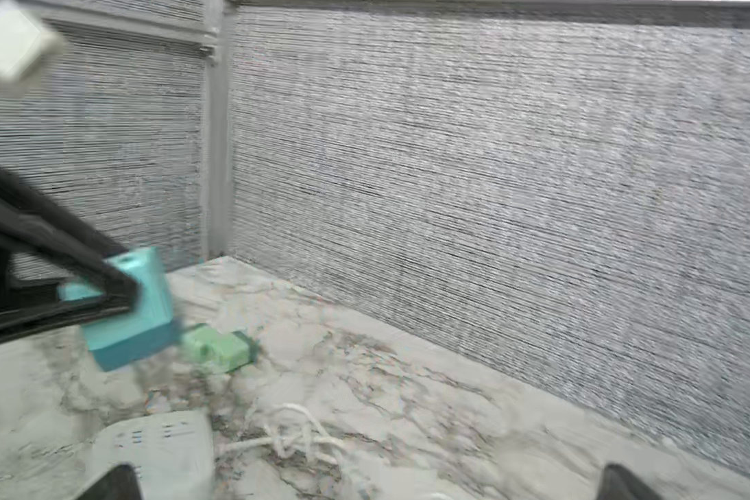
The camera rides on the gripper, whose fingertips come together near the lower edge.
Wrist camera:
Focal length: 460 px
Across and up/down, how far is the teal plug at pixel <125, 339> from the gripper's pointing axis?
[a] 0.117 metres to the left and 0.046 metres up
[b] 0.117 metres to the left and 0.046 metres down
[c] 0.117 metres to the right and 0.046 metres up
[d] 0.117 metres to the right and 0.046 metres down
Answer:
[b] 0.117 metres to the left and 0.046 metres down
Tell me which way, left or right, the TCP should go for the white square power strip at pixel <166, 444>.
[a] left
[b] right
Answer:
[a] left
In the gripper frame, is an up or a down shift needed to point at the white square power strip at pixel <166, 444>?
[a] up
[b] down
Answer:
[b] down
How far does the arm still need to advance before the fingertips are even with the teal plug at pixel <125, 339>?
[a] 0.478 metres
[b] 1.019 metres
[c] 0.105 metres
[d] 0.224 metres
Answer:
[c] 0.105 metres
